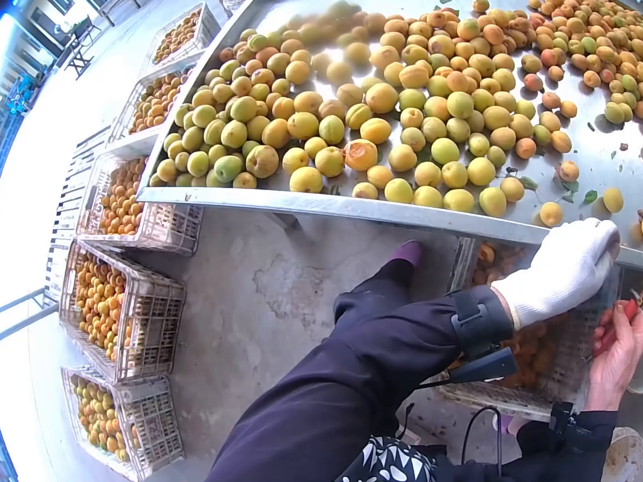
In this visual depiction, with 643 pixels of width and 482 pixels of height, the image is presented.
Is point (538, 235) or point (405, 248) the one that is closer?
point (538, 235)

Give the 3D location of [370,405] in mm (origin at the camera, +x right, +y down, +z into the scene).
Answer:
(37, 142, 224)

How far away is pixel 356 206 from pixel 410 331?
16.9 centimetres

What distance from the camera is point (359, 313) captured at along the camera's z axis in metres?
0.330

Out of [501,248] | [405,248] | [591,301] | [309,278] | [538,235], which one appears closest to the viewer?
[538,235]

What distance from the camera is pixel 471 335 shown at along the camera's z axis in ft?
0.773

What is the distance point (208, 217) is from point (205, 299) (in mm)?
280

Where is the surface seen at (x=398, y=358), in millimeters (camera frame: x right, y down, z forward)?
(67, 105, 242)

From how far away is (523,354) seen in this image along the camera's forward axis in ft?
1.805

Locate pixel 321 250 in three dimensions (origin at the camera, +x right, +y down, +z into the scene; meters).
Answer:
(0.001, 0.028, 0.838)

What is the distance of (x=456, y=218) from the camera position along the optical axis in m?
0.319

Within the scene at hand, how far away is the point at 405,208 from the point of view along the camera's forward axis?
340 mm

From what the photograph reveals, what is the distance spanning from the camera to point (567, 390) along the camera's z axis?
0.411 m

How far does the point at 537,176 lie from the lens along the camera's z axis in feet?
1.146

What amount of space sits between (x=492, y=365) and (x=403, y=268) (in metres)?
0.329

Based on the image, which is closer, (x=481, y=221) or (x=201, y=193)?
(x=481, y=221)

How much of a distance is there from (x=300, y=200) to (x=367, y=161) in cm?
10.4

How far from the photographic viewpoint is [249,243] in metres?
0.903

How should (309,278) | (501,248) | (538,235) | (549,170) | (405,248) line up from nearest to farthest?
(538,235), (549,170), (501,248), (405,248), (309,278)

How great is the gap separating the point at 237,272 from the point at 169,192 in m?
0.478

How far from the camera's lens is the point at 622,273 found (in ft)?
1.160

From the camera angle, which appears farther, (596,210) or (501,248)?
(501,248)

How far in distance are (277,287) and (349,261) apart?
0.744 ft
